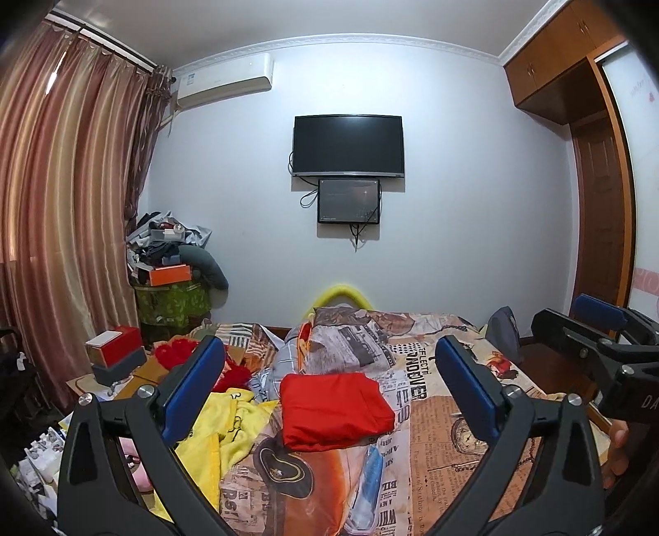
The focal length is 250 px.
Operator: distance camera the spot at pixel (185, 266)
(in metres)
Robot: It's about 1.357 m away.
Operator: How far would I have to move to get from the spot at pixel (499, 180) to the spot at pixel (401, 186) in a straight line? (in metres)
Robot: About 0.795 m, straight-line.
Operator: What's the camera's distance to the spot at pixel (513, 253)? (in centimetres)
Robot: Looks like 155.4 cm.
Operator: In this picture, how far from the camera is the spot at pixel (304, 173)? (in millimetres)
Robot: Roughly 1540 mm from the viewpoint.
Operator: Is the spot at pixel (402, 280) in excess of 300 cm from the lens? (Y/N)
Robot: N
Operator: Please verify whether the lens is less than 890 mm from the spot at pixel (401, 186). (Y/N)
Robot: N
